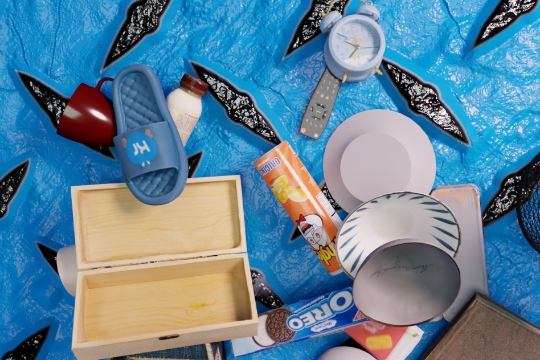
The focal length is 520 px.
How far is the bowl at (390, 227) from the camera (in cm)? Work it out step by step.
Opposite edges: (335, 244), (456, 219)
True size across the line of sight ≈ 18.0 cm
Size in pixels = √((456 - 335)² + (244 - 219)²) = 124 px
Distance from the camera = focal length · true size / size in pixels = 520 · 18.0 / 124 = 75.5 cm
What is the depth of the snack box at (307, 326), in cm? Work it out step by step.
Opposite edges: (231, 343), (356, 306)
True size across the line of sight ≈ 20.3 cm
Size in pixels = √((356 - 231)² + (343 - 306)²) = 130 px
Distance from the camera = focal length · true size / size in pixels = 520 · 20.3 / 130 = 81.2 cm
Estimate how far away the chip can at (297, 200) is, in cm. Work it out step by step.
Opposite edges: (263, 155), (342, 271)
True size across the line of sight ≈ 21.6 cm
Size in pixels = √((342 - 263)² + (271 - 155)²) = 140 px
Distance from the camera = focal length · true size / size in pixels = 520 · 21.6 / 140 = 80.2 cm
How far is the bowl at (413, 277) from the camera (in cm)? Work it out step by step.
Opposite edges: (353, 283), (460, 283)
True size across the line of sight ≈ 14.9 cm
Size in pixels = 460 - 353 = 107 px
Distance from the camera = focal length · true size / size in pixels = 520 · 14.9 / 107 = 72.4 cm
